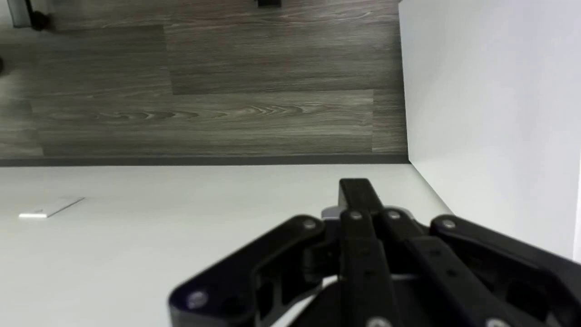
Checking pixel (63, 156) against pixel (321, 27), the one with less depth is pixel (321, 27).
Of the two, pixel (371, 259) and pixel (155, 79), the one nearest the camera is pixel (371, 259).
From where the picture was taken, pixel (266, 69) is about 1102 mm away.
